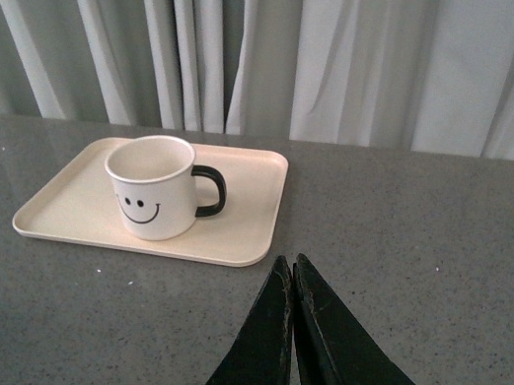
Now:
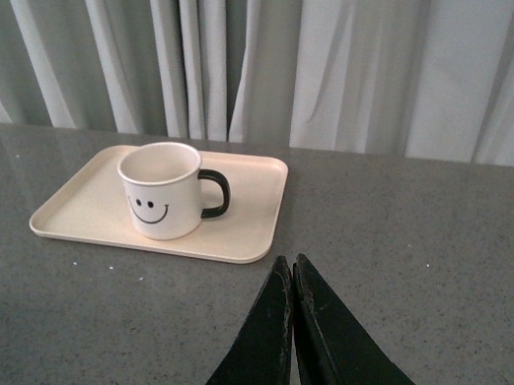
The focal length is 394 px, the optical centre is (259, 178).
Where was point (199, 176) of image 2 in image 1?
[193, 173]
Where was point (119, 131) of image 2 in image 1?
[111, 122]
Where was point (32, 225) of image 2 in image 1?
[15, 225]
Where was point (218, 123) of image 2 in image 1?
[215, 114]
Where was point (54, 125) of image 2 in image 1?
[43, 115]
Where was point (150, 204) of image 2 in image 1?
[140, 203]
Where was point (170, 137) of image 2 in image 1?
[164, 128]
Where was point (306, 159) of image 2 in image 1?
[307, 152]
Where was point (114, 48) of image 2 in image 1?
[105, 35]
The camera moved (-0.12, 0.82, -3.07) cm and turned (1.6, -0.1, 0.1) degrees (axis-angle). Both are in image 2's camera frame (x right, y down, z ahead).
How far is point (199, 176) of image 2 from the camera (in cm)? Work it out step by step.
Match in image 1: (193, 173)
Lens distortion: small
Corrected for the turn = (193, 173) rotated by (-1.6, 0.1, -0.1) degrees = (194, 184)
Parallax in y = 184 - 176 = 8 px, too small to triangulate
Depth: about 44.5 cm
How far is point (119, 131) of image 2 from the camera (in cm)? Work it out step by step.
Match in image 1: (111, 122)
Lens distortion: small
Corrected for the turn = (111, 122) rotated by (-1.6, 0.1, -0.1) degrees = (112, 133)
Parallax in x = 112 - 119 = -7 px, too small to triangulate
Depth: about 73.4 cm
